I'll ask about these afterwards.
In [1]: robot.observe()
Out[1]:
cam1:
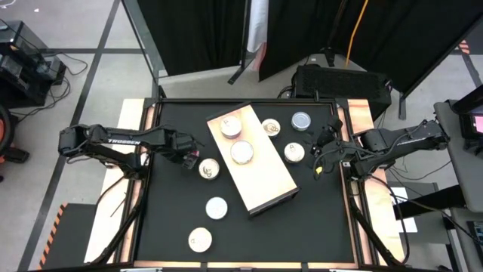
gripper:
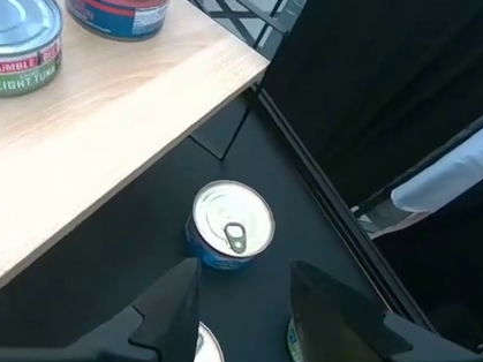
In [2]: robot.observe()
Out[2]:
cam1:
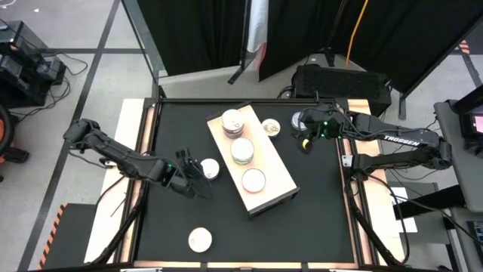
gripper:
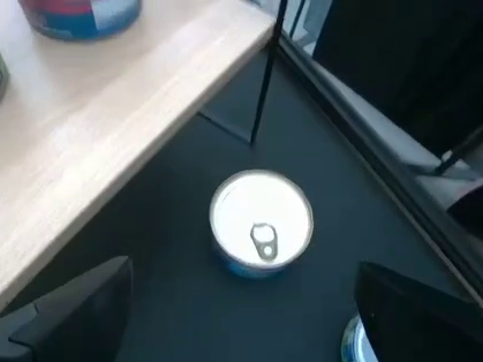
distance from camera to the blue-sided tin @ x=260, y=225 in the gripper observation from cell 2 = 30 cm
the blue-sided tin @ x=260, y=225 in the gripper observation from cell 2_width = 9 cm
